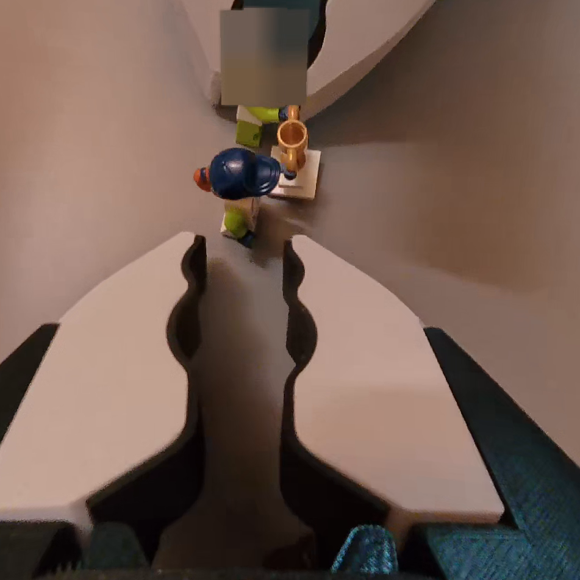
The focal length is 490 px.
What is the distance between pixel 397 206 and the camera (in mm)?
171

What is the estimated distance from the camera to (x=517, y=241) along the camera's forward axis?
0.585 feet

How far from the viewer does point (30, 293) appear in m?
0.144

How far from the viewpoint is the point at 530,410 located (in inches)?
6.79

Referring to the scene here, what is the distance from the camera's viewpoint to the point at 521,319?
0.575 feet

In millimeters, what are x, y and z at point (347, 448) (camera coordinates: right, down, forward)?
(8, 23, 73)

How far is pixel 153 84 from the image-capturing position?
0.159 m

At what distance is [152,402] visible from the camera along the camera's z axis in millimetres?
76

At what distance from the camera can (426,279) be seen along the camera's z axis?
170 mm

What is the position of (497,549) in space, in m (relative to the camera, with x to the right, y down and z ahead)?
(0.025, 0.031, 0.063)

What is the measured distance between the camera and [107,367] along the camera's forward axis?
0.267ft
